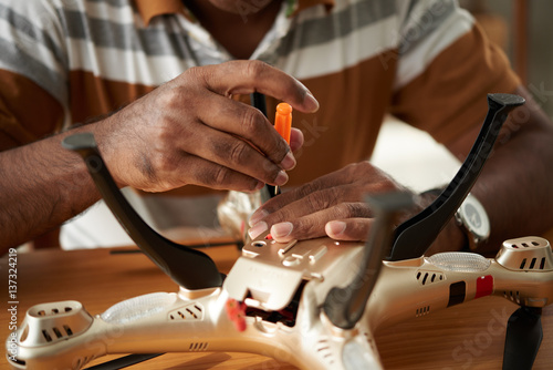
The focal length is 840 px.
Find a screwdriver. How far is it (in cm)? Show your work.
Position in the image: (283, 125)
Edges: (277, 194), (284, 103)
Apparent size = √((284 - 277)² + (194 - 103)²) = 91 px
Real size ≈ 6.9 cm
Distance = focal length × real size / apparent size = 840 × 6.9 / 91 = 63.7 cm
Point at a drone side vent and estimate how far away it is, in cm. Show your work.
Position in the image: (187, 312)
Edges: (168, 316), (202, 310)
Apparent size = √((202 - 168)² + (316 - 310)²) = 35 px
Real size ≈ 2.3 cm
Distance = focal length × real size / apparent size = 840 × 2.3 / 35 = 55.2 cm
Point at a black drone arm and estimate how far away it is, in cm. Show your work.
Position in the image: (459, 185)
Edges: (402, 258), (514, 96)
Apparent size = √((514 - 402)² + (258 - 96)²) = 197 px
Real size ≈ 13.7 cm
Distance = focal length × real size / apparent size = 840 × 13.7 / 197 = 58.4 cm
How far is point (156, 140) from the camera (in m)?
0.651
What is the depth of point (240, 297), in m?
0.543
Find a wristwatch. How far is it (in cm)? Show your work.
Position in the image: (473, 221)
Edges: (467, 195), (477, 247)
Apparent size = √((477 - 467)² + (247 - 195)²) = 53 px
Real size ≈ 4.7 cm
Distance = focal length × real size / apparent size = 840 × 4.7 / 53 = 74.5 cm
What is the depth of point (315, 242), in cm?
59.2
